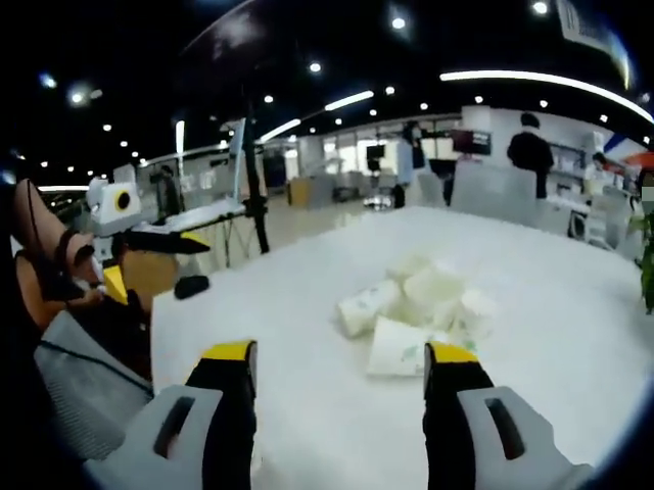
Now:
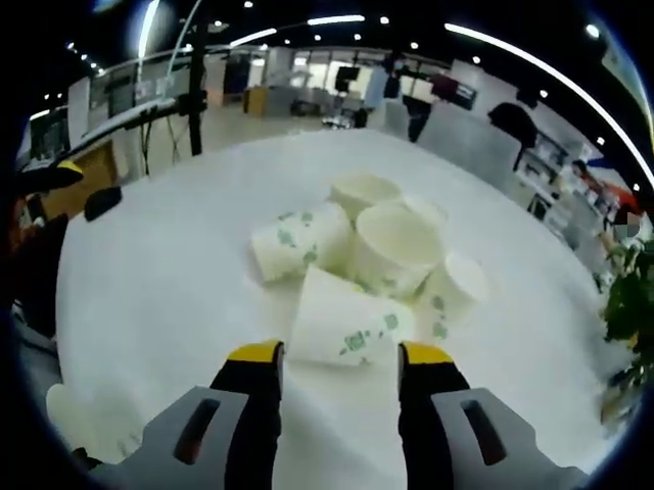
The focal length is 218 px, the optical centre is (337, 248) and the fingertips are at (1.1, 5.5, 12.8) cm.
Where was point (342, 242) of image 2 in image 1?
[398, 301]
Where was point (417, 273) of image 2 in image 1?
[445, 309]
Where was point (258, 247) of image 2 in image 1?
[345, 312]
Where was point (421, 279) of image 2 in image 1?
[449, 312]
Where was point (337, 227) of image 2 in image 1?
[394, 293]
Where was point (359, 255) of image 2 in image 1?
[408, 306]
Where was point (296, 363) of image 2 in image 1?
[374, 378]
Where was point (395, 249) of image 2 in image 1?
[429, 297]
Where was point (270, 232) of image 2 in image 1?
[351, 302]
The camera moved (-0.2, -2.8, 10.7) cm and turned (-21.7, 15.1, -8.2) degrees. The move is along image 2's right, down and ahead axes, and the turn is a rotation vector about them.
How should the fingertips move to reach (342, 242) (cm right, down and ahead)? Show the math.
Match in image 1: (398, 301)
Lens distortion: too large to triangulate
Depth: about 18.8 cm
Right of the camera = (x - centre x) * depth / focal length = (342 - 337) * 18.8 / 218 = 0.4 cm
Down from the camera = (y - centre y) * depth / focal length = (242 - 248) * 18.8 / 218 = -0.5 cm
From the fingertips = (right, down, depth) - fingertips = (0.4, -0.5, 18.8) - (1.1, 5.5, 12.8) = (-0.7, -6.0, 6.0) cm
Between the fingers? no
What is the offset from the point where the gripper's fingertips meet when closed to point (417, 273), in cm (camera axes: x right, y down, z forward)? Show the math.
Match in image 1: (445, 309)
Lens distortion: too large to triangulate
Depth: about 15.3 cm
Right of the camera: about 6.0 cm
Down from the camera: about 1.8 cm
From the fingertips = (right, down, depth) - fingertips = (6.0, 1.8, 15.3) - (1.1, 5.5, 12.8) = (4.9, -3.7, 2.5) cm
Between the fingers? no
